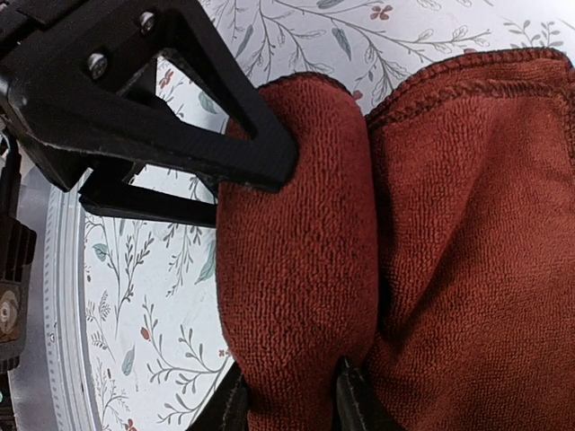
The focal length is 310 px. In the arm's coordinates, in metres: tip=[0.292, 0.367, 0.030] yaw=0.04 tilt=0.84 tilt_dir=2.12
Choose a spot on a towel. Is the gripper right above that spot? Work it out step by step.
Towel: at (411, 255)
Where the gripper would land: (292, 369)
Offset right in the picture ≈ 0.039 m
Offset up in the picture ≈ 0.036 m
Picture right, in the arm's axes = (cos(yaw), sin(yaw)) = (cos(0.04), sin(0.04)) = (0.999, 0.040)
Picture up, in the arm's axes = (-sin(yaw), cos(yaw)) = (-0.040, 0.999)
Move = offset right * picture right + offset up * picture up = 0.039 * (0.999, 0.040) + 0.036 * (-0.040, 0.999) = (0.038, 0.038) m
Goal = tip + move = (0.292, 0.367) + (0.038, 0.038) = (0.330, 0.405) m
Length of the move = sqrt(0.038^2 + 0.038^2) = 0.054 m
Lined up (within 0.02 m)? 0.054 >= 0.02, so no
